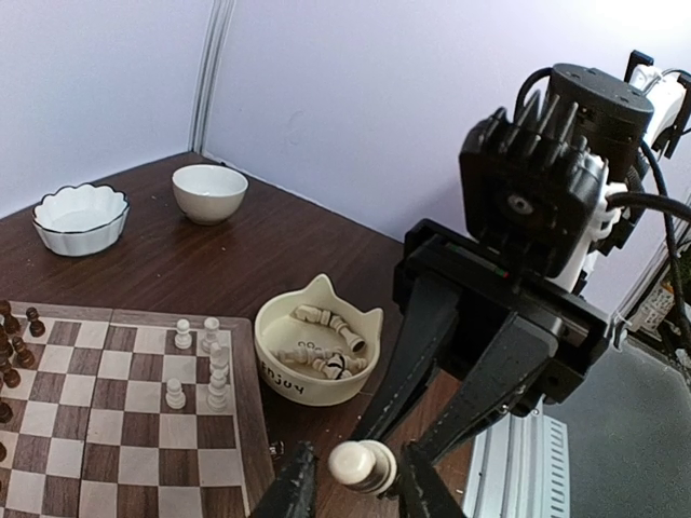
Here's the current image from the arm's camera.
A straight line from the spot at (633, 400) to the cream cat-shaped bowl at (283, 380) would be 55 cm long.
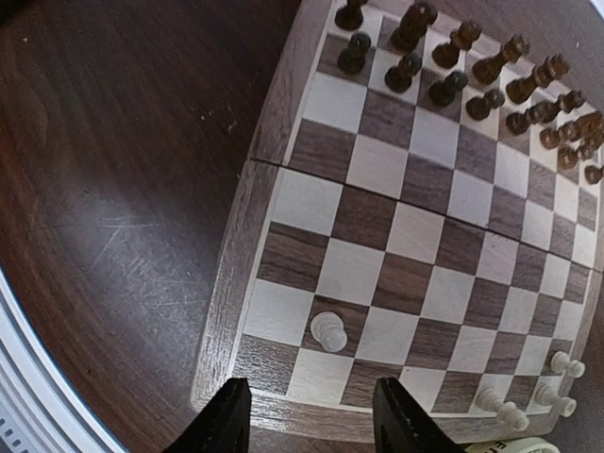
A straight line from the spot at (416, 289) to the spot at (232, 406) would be 12 cm long.
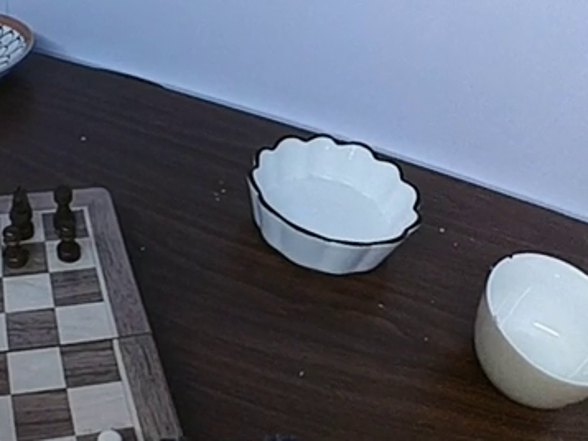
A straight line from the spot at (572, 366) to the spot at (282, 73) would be 41 cm long.
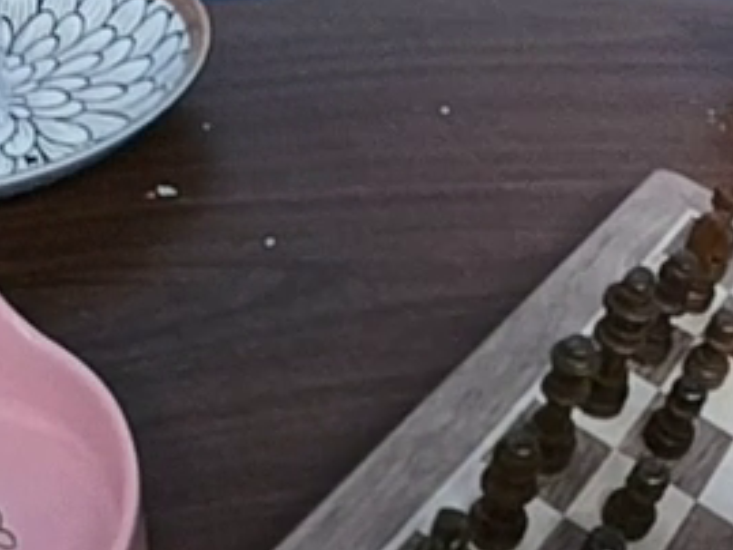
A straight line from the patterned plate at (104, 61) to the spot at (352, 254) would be 18 cm long.
